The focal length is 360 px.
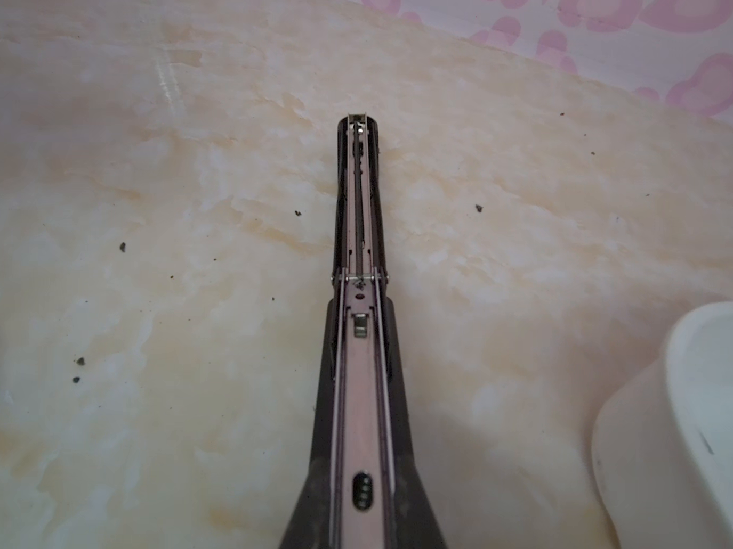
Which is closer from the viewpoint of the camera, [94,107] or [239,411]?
[239,411]

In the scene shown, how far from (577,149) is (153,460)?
0.355m

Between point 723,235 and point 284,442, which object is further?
point 723,235

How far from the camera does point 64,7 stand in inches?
13.61

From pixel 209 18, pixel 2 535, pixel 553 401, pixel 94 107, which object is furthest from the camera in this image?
pixel 209 18

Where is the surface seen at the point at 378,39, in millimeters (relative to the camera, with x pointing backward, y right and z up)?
(-387, 12, 238)

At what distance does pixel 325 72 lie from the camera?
333mm

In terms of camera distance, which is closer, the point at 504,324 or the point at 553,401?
the point at 553,401

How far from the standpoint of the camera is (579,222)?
0.255 meters

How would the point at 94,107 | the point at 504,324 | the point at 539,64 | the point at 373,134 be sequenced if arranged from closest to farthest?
the point at 504,324 < the point at 373,134 < the point at 94,107 < the point at 539,64

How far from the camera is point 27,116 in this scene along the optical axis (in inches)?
9.79

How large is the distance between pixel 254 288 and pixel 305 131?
140 millimetres

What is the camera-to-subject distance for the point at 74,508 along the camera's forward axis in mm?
129

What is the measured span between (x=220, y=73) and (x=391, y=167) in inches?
7.04

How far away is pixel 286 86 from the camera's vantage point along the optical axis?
0.312 m

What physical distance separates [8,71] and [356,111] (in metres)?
0.276

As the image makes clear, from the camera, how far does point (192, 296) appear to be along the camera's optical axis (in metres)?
0.185

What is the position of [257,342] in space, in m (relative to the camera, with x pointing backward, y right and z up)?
(-0.176, -0.054, -0.031)

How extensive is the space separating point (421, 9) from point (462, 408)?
46.2cm

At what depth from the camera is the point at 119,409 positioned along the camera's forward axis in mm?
150

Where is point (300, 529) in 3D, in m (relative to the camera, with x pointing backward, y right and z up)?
(-0.061, -0.011, -0.041)

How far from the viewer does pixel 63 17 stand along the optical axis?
33.5 centimetres

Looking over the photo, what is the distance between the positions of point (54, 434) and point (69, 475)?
1.8cm
